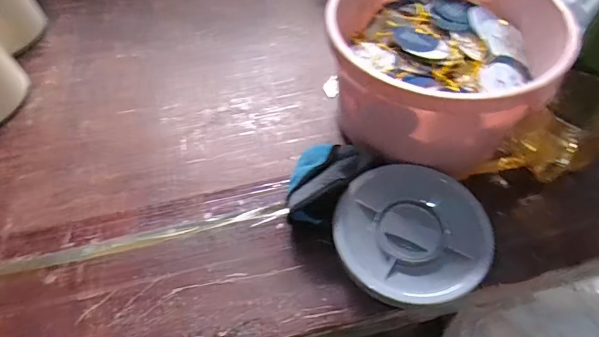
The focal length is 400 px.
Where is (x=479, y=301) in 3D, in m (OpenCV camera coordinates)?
(0.214, 0.158, 0.481)

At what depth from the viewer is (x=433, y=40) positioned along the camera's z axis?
0.424 metres

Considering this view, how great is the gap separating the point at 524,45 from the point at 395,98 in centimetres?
17.7

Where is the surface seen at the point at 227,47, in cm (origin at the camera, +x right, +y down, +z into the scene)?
(-10.5, -17.5, 58.4)

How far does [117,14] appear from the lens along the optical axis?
64.5 centimetres

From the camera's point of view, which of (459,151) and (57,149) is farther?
(57,149)

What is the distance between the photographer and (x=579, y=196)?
1.473ft

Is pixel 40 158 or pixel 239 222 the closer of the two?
pixel 239 222

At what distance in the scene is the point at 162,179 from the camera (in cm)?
46.0

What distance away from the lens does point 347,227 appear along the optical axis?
1.223 feet

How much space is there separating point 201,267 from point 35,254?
174 mm

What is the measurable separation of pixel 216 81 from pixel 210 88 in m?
0.015

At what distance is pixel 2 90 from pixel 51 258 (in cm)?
25.8

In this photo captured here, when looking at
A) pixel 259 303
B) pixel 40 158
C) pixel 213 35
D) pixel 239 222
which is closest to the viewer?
pixel 259 303

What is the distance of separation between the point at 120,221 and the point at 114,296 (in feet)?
0.275

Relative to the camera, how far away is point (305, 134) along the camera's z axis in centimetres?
48.4

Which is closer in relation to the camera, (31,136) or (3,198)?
(3,198)

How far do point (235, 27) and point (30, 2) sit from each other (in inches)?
12.48

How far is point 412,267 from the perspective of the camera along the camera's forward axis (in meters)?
0.358

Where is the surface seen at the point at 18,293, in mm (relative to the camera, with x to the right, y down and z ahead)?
(-270, 120, 388)

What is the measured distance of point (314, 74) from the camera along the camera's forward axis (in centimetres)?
54.4

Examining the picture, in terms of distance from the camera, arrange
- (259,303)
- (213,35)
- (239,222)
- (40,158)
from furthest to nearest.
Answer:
(213,35), (40,158), (239,222), (259,303)

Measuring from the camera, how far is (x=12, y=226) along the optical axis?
43.3 centimetres
